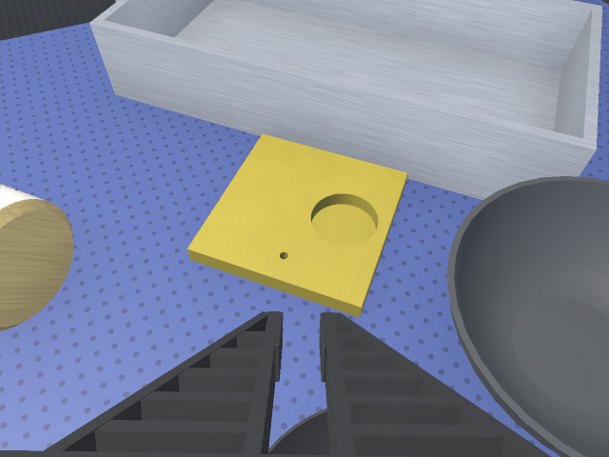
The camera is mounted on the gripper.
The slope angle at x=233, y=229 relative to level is 0°.
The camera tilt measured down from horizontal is 52°.
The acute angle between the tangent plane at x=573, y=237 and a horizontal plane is 54°.
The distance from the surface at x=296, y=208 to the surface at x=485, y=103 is 17.3 cm.
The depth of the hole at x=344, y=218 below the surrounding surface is 1.0 cm.
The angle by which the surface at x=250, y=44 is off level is 0°.
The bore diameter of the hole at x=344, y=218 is 3.9 cm.
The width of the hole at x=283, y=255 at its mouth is 0.5 cm.
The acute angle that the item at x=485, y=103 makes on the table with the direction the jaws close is 21°.
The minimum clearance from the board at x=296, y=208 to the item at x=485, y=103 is 0.6 cm.
